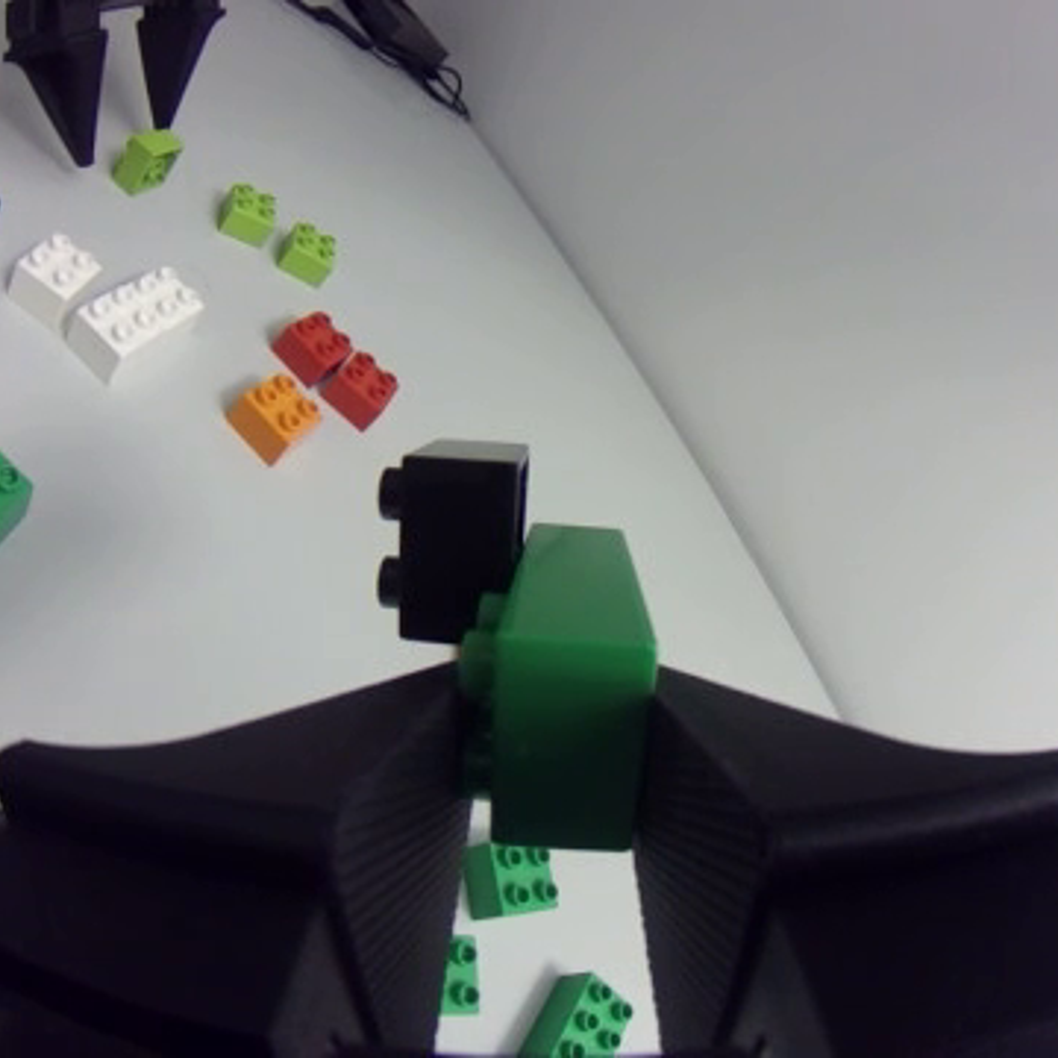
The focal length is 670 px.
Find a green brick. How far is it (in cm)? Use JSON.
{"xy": [562, 692], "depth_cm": 7.7}
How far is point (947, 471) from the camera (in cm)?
62.2
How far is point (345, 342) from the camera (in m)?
0.338
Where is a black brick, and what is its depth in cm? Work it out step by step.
Position in the image: (459, 536)
Opposite edges: (401, 543), (521, 543)
Apparent size = 521 - 401 = 120 px
Real size: about 2.0 cm
Depth = focal length * real size / apparent size = 670 * 2.0 / 120 = 11.2 cm
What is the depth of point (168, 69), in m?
0.283
